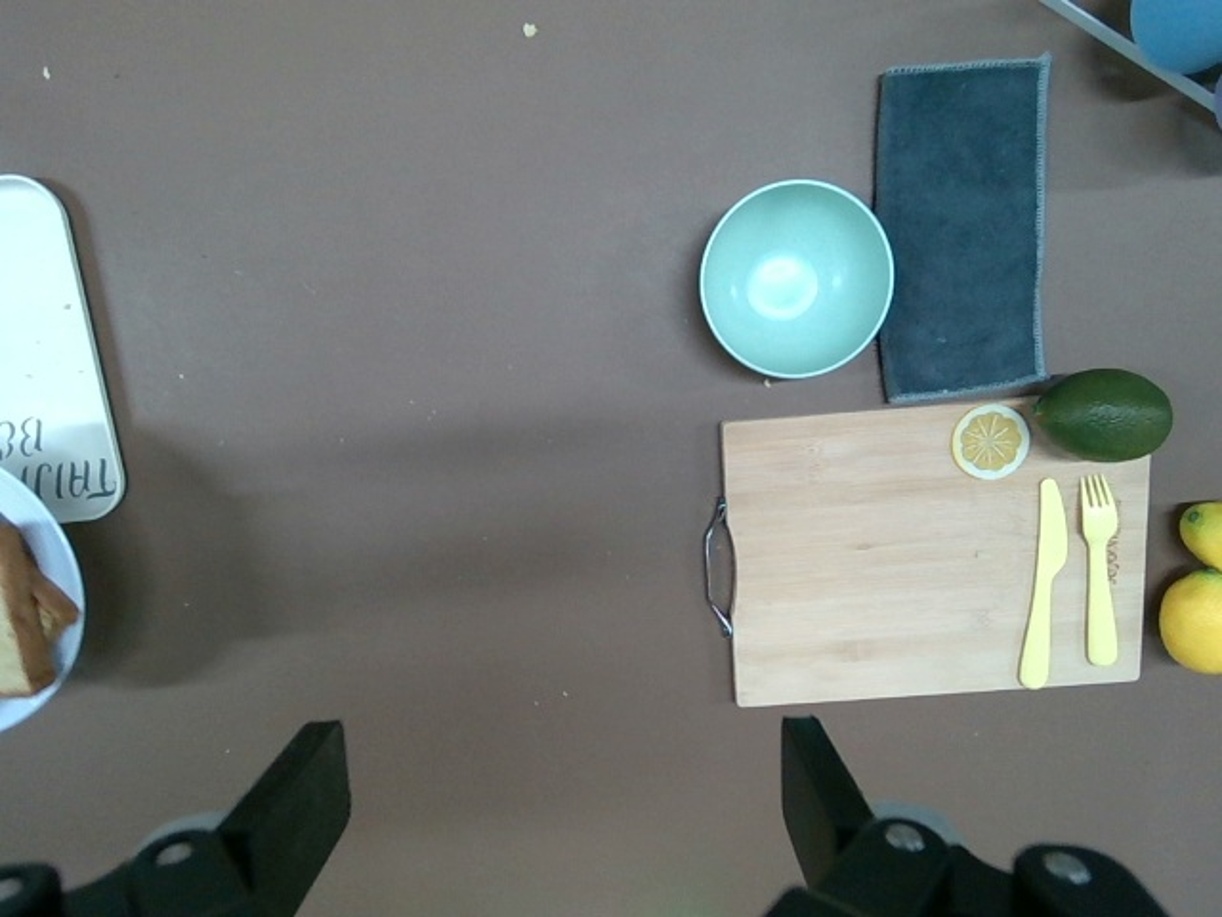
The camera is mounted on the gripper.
### Does the width of the lemon slice fall short of 10 centimeters?
A) Yes
B) No
A

### To reach the bread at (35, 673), which way would the lemon slice need to slide across the image, right or left?
A) left
B) right
A

### which direction does the plate at (23, 507) need to be dragged to reach the lemon slice, right or left?
A) left
B) right
B

### The cutting board at (884, 564) doesn't move. Which way, right or left, does the bread need to travel in the image to reach it?
A) left
B) right
B

### Regarding the picture, is the bread down or up from the lemon slice?
A) up
B) down
B

### Does the plate at (23, 507) need to move down or up in the image so that it reaches the bread?
A) up
B) down
B

